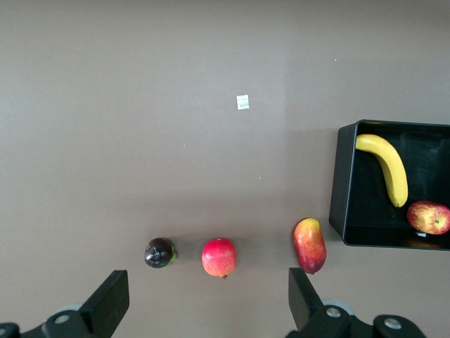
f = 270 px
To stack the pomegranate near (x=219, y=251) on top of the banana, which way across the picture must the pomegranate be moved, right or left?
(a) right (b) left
a
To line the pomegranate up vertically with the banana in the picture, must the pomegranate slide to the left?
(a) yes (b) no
b
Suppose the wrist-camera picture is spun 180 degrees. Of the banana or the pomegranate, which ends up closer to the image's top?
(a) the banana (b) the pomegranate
b
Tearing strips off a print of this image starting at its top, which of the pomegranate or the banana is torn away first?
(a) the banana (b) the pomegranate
a
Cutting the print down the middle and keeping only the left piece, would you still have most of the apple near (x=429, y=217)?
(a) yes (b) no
b
